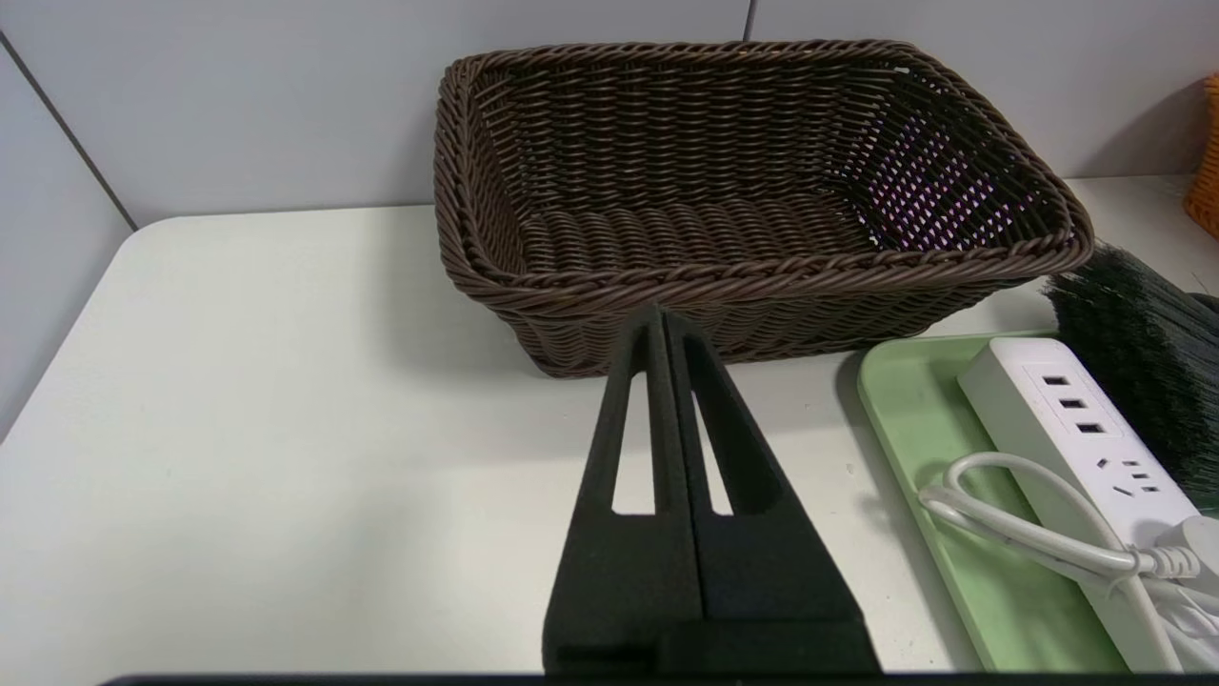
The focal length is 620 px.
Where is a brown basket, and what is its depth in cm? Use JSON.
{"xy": [789, 189], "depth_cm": 43.0}
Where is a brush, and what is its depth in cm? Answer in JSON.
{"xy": [1136, 325], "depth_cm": 29.9}
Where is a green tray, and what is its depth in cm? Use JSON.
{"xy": [1034, 627], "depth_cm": 25.4}
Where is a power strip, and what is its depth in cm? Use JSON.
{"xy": [1051, 420], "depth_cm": 28.3}
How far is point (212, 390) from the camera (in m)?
0.323
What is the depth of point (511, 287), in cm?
24.0
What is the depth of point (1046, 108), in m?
0.431
